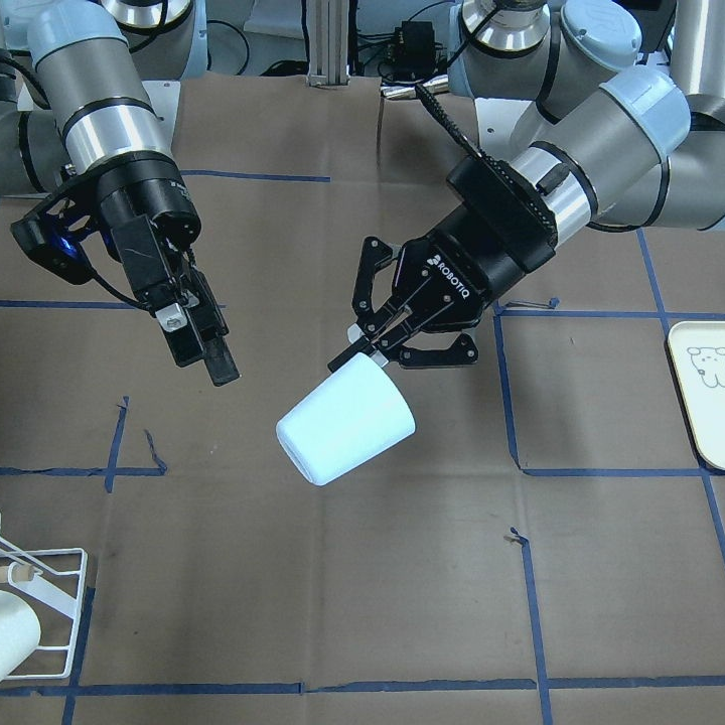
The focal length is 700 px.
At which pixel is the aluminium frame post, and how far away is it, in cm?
(327, 20), 109.2 cm
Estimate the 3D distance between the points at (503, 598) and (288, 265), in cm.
53.3
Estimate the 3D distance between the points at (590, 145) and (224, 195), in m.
0.675
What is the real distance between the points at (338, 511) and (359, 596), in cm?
10.2
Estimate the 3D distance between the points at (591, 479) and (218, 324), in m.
0.517
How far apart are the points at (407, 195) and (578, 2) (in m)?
0.348
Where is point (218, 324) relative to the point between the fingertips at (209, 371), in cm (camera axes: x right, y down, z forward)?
-0.5, -3.8, 4.9
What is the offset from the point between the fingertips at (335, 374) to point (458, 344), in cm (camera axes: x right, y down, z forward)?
9.3, -2.2, -1.1
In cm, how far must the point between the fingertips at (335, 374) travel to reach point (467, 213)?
15.6
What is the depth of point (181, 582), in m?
0.781
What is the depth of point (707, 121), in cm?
61.3
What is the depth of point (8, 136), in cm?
63.1
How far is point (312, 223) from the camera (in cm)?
104.4
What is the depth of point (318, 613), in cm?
77.0
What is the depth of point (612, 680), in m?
0.749
